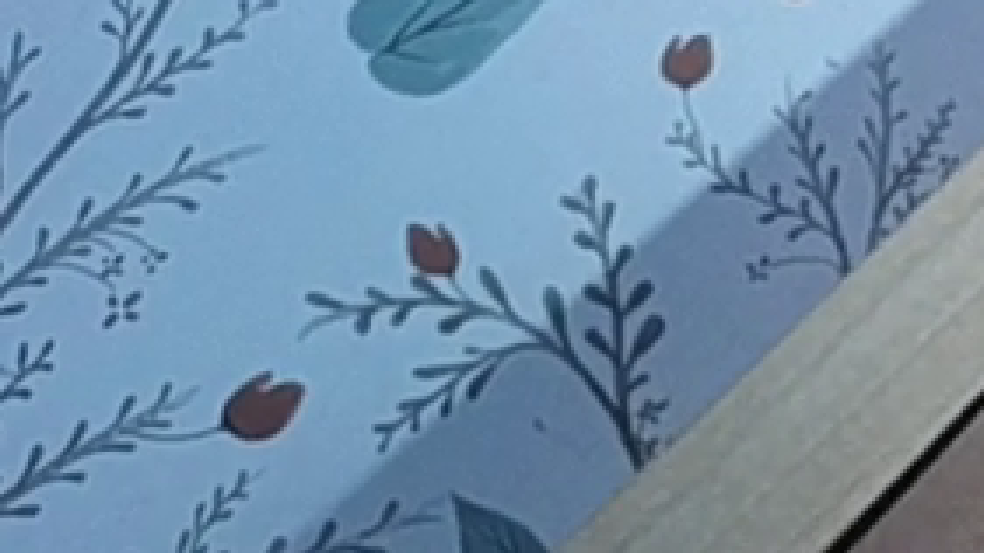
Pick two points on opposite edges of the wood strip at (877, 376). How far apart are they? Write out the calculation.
Physical size ≈ 1.7 cm
Endpoints: (816, 313), (938, 439)
Size in pixels = sqrt((938 - 816)^2 + (439 - 313)^2) = 175 px
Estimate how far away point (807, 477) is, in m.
0.110
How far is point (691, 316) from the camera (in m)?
0.141
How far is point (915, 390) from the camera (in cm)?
11.2
